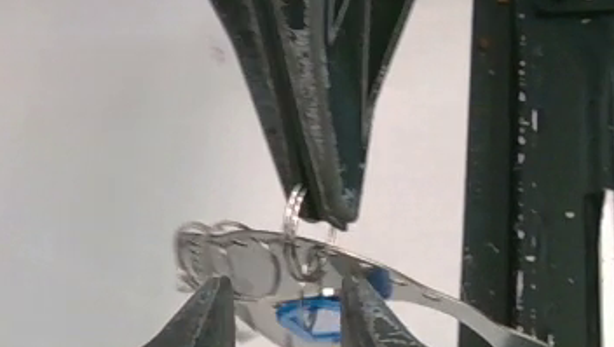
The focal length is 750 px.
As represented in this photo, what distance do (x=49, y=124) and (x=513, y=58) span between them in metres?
0.363

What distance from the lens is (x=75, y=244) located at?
0.551m

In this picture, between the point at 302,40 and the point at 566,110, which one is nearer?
the point at 302,40

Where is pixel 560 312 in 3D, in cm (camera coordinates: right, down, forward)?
(15.5, 8.5, 45.5)

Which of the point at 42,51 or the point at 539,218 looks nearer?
the point at 539,218

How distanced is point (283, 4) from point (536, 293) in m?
0.367

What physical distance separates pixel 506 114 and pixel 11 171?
381 millimetres

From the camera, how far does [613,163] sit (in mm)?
488

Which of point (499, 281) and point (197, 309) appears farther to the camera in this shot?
point (499, 281)

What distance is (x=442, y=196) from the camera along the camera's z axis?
0.509 metres

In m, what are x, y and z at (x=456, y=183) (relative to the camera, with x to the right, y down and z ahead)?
(0.101, 0.007, 0.511)

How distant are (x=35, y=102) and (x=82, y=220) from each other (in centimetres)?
12.3

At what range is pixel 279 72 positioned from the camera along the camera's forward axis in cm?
15.0

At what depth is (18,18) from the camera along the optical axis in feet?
2.164

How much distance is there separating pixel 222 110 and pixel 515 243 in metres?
0.238

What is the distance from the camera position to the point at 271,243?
0.176 metres

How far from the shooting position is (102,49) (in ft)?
2.049

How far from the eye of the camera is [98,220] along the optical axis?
556mm

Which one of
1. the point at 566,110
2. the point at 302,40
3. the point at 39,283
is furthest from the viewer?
the point at 39,283

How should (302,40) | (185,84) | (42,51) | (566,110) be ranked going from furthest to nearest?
(42,51) > (185,84) > (566,110) > (302,40)

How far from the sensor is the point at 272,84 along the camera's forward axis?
0.151 metres

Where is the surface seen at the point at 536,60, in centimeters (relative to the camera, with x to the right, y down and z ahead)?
(16.1, -7.9, 53.1)
